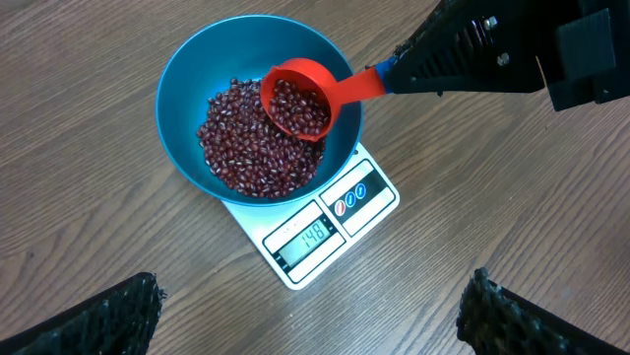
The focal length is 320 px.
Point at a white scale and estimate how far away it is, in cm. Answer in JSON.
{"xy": [305, 231], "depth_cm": 32.2}
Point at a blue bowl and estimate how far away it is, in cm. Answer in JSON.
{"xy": [246, 43], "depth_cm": 29.8}
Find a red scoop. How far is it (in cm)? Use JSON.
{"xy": [300, 70], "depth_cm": 22.6}
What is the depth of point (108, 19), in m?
0.37
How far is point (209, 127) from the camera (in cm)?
30.3
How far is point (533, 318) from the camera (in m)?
0.07
